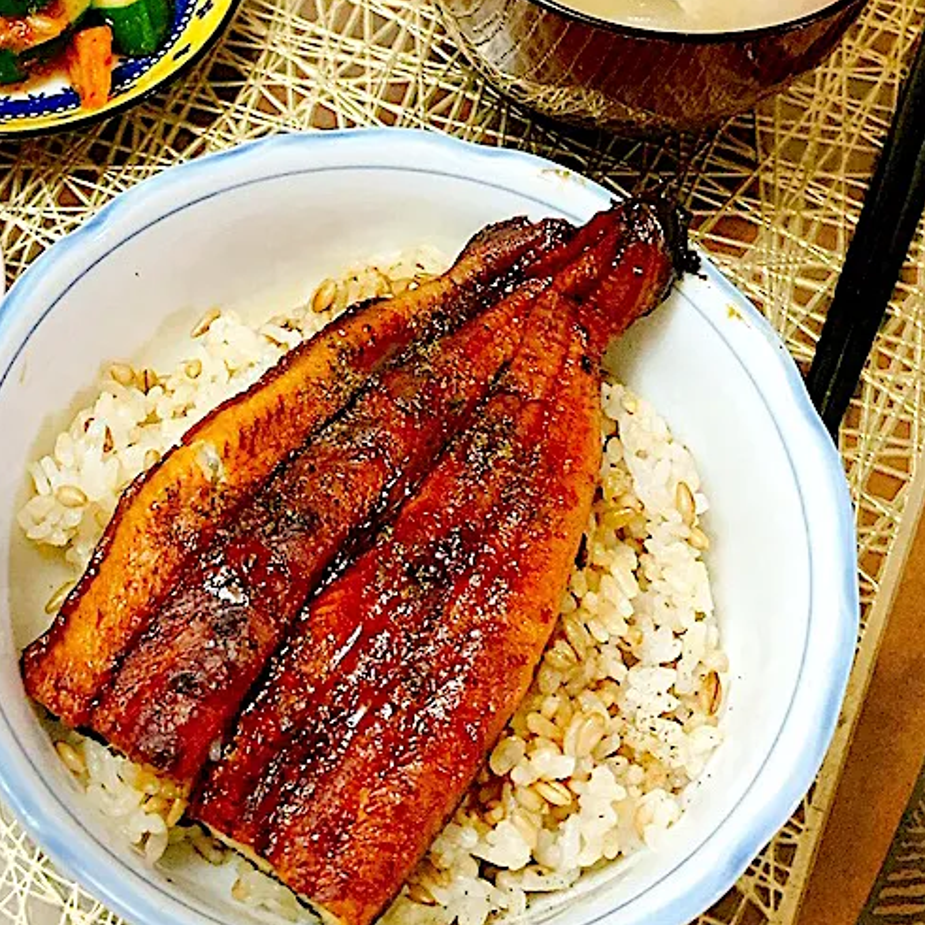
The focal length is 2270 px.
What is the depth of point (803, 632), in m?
0.424
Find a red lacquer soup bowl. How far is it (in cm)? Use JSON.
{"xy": [603, 48], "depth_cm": 49.6}
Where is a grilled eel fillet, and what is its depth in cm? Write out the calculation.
Position in the image: (428, 630)
Edge pixels: (281, 878), (643, 217)
Size in pixels = √((643 - 281)² + (878 - 217)²) = 754 px
Actual size ≈ 13.9 cm
Distance = focal length × actual size / size in pixels = 2270 × 13.9 / 754 = 41.8 cm
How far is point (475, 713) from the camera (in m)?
0.413
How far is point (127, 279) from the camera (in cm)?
47.8
